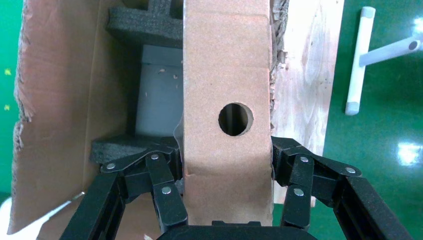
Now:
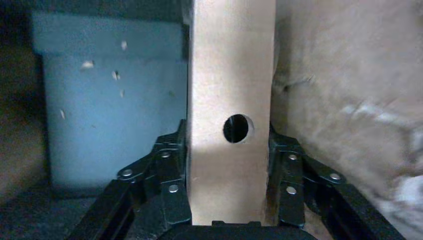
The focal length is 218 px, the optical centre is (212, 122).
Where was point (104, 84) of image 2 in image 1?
[168, 81]
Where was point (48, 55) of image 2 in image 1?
[144, 64]
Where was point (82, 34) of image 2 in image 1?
[162, 55]
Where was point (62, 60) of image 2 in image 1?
[150, 67]
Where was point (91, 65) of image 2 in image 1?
[163, 71]
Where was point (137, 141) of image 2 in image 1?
[181, 113]
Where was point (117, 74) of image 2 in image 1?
[176, 76]
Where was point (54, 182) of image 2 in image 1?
[136, 130]
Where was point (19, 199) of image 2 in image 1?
[120, 134]
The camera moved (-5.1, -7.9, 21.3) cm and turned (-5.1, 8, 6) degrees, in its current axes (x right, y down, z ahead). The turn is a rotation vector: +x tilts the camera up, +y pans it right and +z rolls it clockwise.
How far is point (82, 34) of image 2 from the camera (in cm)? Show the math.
In image 1: (162, 55)
Lens distortion: small
Without the rotation = (162, 55) rotated by (5.1, -8, -6) degrees = (118, 37)
Disparity in x = 118 - 82 = 36 px
Pixels from centre = 118 - 212 = -94 px
Depth = (focal length × move right - pixels from centre × move ahead) / disparity = (218 × (-5.1) - (-94) × 21.3) / 36 = (-1111.8 - (-2002.2)) / 36 = 890.4 / 36 = 24.7 cm
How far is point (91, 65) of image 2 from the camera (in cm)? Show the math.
In image 1: (163, 71)
Lens distortion: small
Without the rotation = (163, 71) rotated by (5.1, -8, -6) degrees = (122, 55)
Disparity in x = 122 - 91 = 31 px
Pixels from centre = 122 - 212 = -90 px
Depth = (focal length × move right - pixels from centre × move ahead) / disparity = (218 × (-5.1) - (-90) × 21.3) / 31 = (-1111.8 - (-1917)) / 31 = 805.2 / 31 = 26.0 cm
